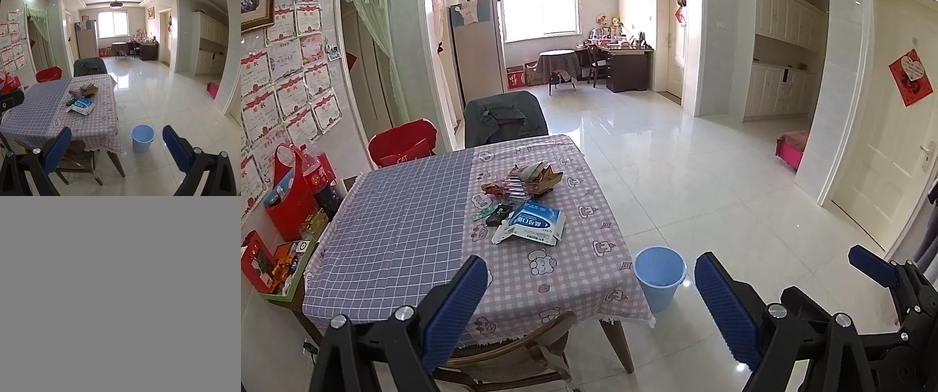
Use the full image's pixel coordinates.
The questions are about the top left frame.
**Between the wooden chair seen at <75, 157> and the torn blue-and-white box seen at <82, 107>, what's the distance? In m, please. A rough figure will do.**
The torn blue-and-white box seen at <82, 107> lies at a distance from the wooden chair seen at <75, 157> of about 0.3 meters.

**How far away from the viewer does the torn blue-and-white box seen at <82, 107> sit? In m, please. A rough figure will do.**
The camera sees the torn blue-and-white box seen at <82, 107> at a depth of 0.7 meters.

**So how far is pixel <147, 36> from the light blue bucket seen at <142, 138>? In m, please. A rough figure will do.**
The real-world distance between pixel <147, 36> and the light blue bucket seen at <142, 138> is approximately 5.2 meters.

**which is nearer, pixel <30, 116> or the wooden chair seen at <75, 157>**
Between pixel <30, 116> and the wooden chair seen at <75, 157>, the one more in the foreground is the wooden chair seen at <75, 157>.

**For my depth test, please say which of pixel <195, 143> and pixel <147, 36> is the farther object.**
Of pixel <195, 143> and pixel <147, 36>, the one sitting further away is pixel <147, 36>.

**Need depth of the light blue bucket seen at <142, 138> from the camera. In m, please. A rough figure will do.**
In camera coordinates, the light blue bucket seen at <142, 138> has a depth of 1.2 meters.

